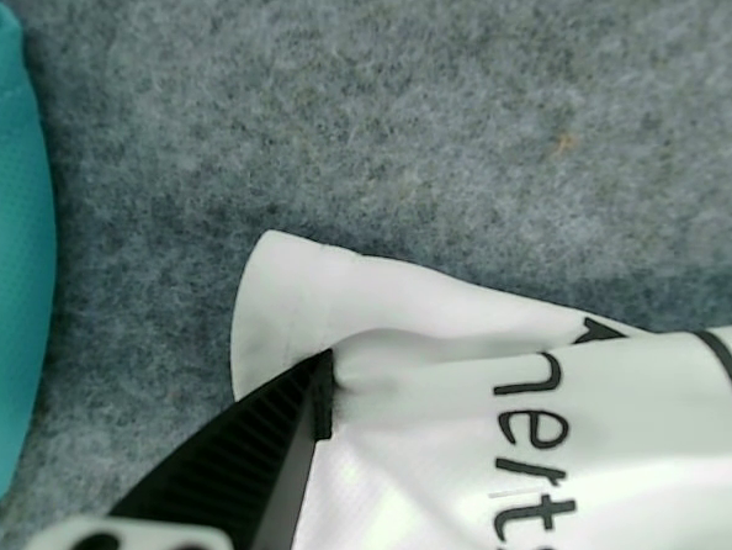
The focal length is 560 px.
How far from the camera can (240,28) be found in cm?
11.0

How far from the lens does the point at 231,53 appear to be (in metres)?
0.111

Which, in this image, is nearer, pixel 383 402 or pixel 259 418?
pixel 259 418

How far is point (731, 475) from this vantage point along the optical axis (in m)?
0.106

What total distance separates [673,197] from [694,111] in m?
0.017

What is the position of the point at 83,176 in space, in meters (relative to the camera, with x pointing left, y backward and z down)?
(0.059, -0.116, -0.020)

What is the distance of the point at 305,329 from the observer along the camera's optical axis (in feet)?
0.394

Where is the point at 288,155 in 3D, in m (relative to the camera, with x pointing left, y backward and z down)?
(0.016, -0.113, -0.024)

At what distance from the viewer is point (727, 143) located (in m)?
0.110

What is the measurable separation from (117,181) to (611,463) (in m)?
0.113

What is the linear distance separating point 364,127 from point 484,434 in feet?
0.218

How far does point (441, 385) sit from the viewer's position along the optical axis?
11.6 cm

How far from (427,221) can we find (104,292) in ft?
0.232

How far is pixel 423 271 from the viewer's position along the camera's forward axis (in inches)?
4.55

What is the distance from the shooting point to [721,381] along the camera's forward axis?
108 mm

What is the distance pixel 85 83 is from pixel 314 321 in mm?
67

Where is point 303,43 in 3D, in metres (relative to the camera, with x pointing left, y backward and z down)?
(0.012, -0.110, -0.045)

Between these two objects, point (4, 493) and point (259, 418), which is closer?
point (259, 418)

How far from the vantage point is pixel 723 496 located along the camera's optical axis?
0.108m

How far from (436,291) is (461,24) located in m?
0.052

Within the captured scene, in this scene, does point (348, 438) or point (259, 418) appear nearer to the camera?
point (259, 418)
